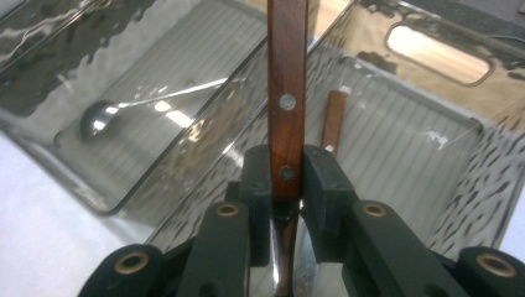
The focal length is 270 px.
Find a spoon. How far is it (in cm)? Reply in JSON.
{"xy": [99, 114], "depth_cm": 26.2}
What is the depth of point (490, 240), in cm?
14.7
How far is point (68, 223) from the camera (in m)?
0.233
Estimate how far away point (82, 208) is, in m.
0.237
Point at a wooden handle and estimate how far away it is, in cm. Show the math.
Position in the image: (290, 86)
Edges: (269, 100), (305, 100)
Apparent span = 305 − 269 = 36 px
Physical span ≈ 1.1 cm
Depth = focal length × physical span / apparent span = 270 × 1.1 / 36 = 8.2 cm
